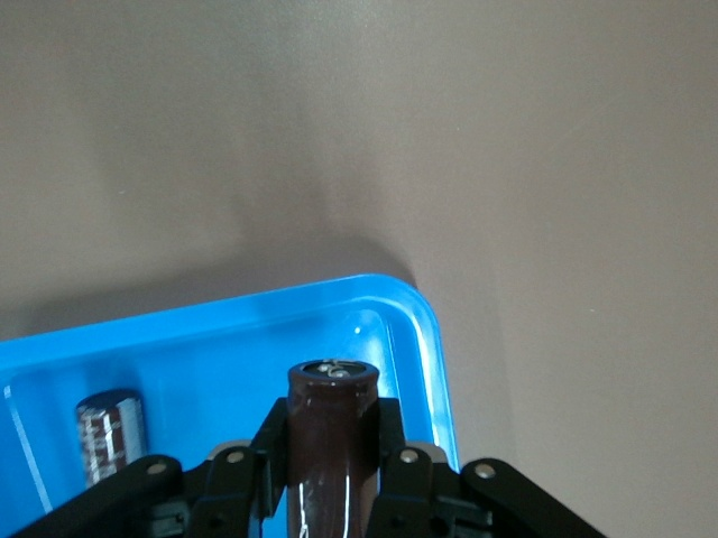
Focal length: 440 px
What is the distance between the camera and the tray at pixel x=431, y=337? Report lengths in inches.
About 8.6 inches.
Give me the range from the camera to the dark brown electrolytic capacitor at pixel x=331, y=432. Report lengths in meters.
About 0.131 meters.
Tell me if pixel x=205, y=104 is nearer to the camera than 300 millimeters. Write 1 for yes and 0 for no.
1
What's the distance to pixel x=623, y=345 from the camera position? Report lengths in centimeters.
About 26.4 centimeters.
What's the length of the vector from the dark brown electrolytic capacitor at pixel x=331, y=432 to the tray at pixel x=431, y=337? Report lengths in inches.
About 3.9 inches.
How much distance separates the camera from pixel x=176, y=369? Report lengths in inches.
About 9.6 inches.
